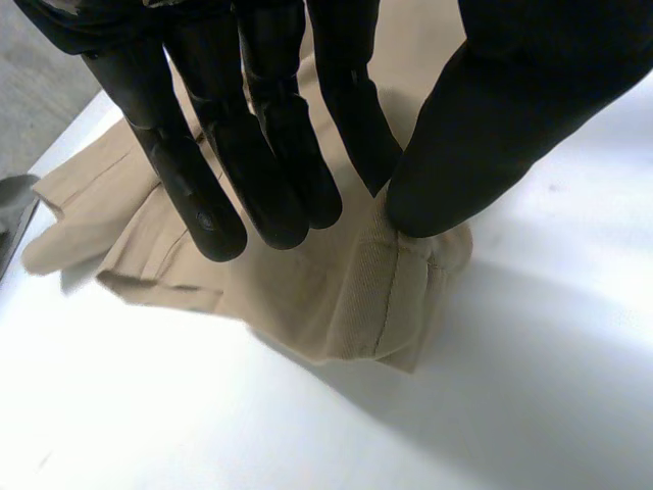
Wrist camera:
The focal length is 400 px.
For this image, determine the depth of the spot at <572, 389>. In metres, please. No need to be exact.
about 0.17 metres

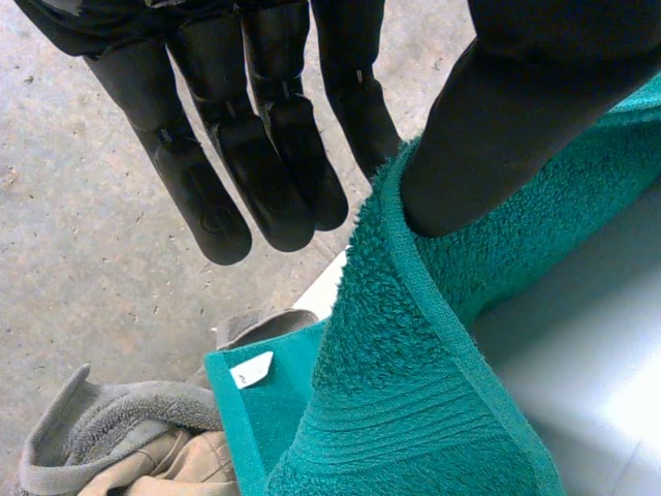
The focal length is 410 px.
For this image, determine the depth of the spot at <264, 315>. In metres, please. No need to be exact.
about 0.65 metres

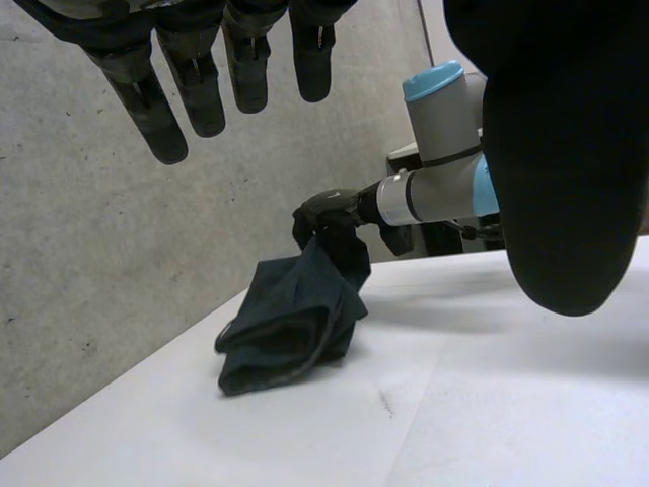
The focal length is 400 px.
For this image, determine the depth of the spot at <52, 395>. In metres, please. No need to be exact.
about 0.60 metres

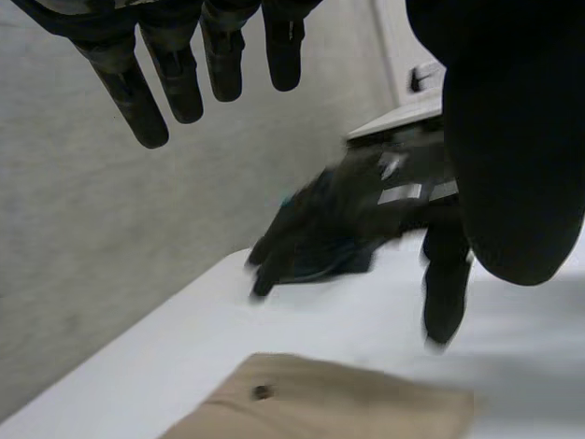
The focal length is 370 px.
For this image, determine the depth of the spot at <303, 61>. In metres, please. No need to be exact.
about 1.51 metres

